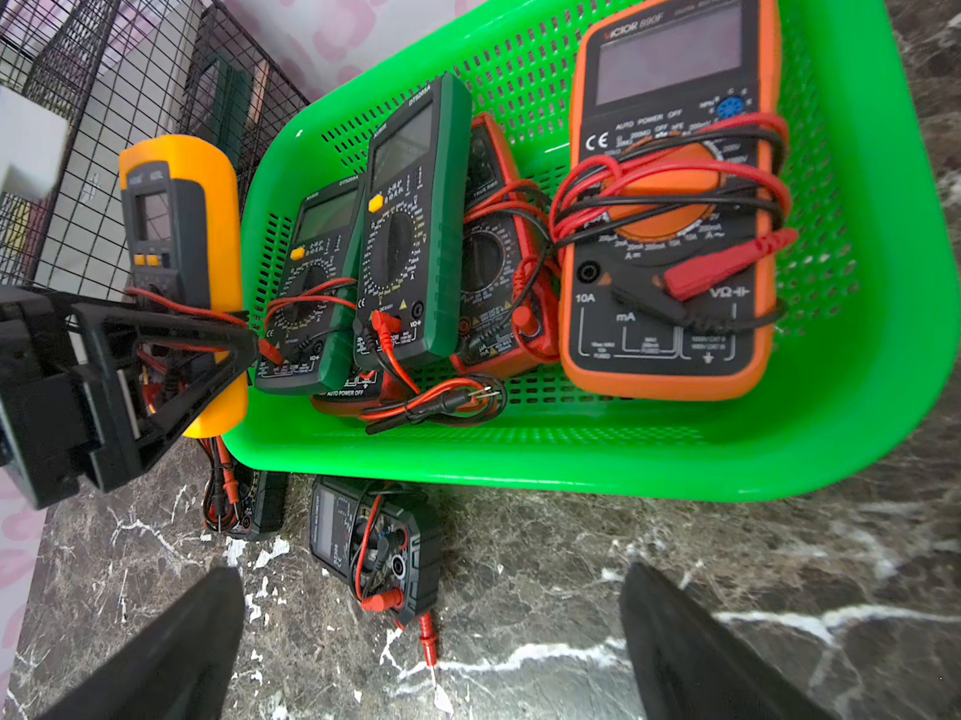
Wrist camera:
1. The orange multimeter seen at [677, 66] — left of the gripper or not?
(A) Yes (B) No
B
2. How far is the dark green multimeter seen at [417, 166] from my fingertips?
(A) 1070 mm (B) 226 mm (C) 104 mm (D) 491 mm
B
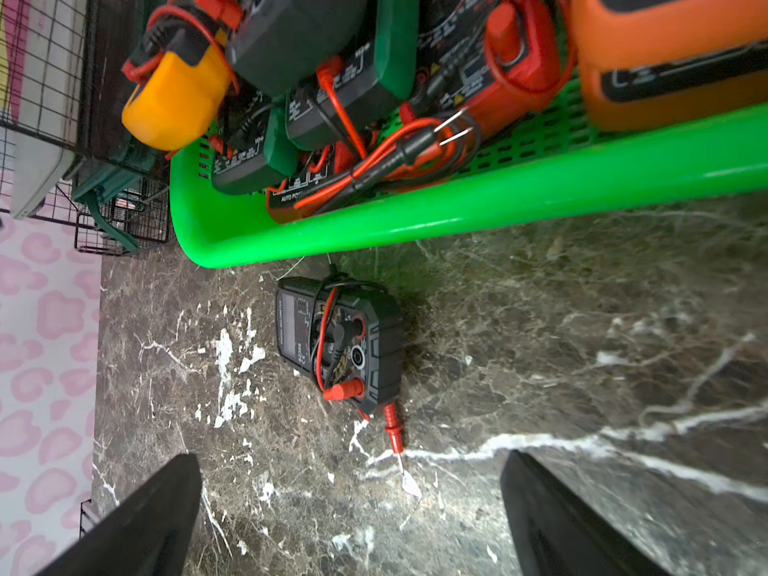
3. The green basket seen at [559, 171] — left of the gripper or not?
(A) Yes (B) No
B
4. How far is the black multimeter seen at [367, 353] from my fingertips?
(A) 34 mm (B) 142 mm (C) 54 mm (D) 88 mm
D
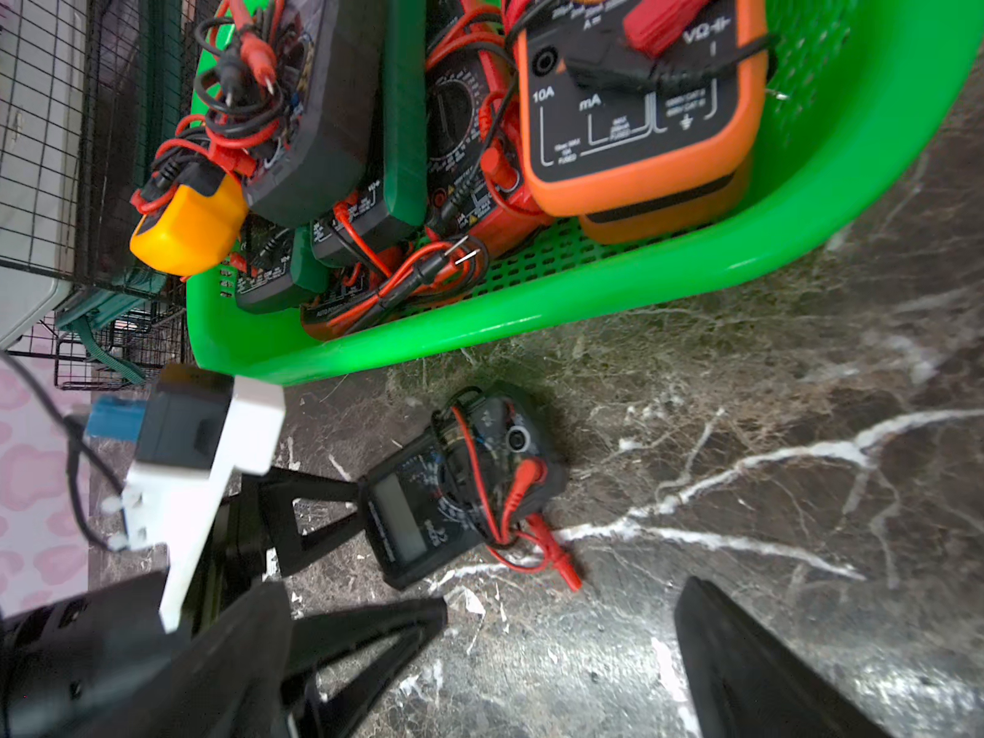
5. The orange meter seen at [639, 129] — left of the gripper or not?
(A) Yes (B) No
B
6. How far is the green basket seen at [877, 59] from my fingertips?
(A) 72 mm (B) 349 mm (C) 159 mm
C
